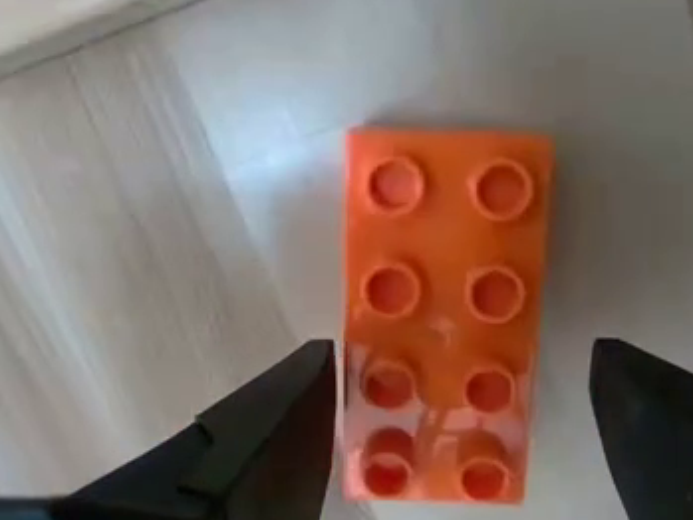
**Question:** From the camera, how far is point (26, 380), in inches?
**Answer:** Roughly 5.2 in.

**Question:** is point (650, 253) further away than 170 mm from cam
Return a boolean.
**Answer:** false

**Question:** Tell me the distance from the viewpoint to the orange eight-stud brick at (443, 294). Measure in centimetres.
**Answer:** Looks like 10.5 cm.

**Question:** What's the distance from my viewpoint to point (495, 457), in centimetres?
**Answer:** Point (495, 457) sits about 10.8 cm away.

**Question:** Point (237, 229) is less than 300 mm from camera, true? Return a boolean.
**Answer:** true

